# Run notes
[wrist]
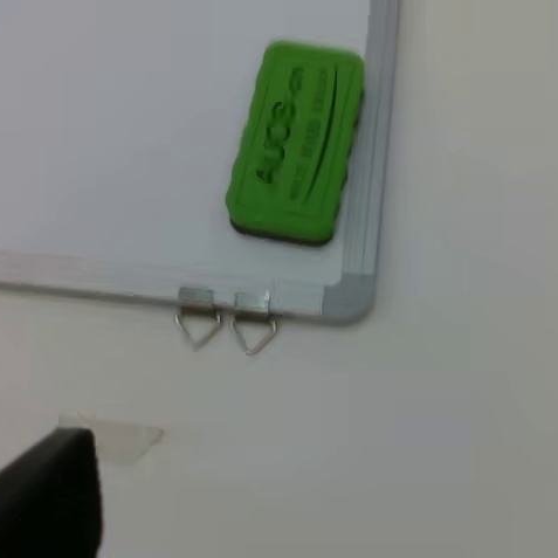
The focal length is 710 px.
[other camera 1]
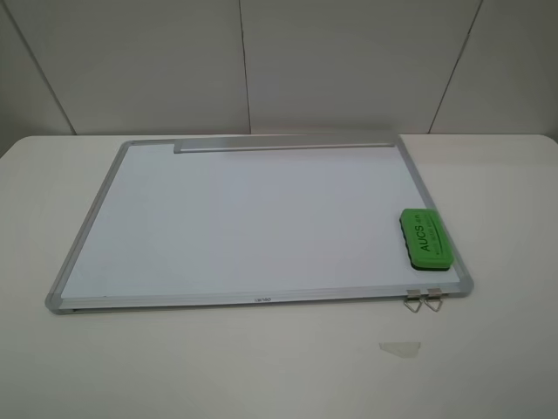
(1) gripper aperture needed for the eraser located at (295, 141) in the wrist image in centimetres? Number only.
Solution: 5.9
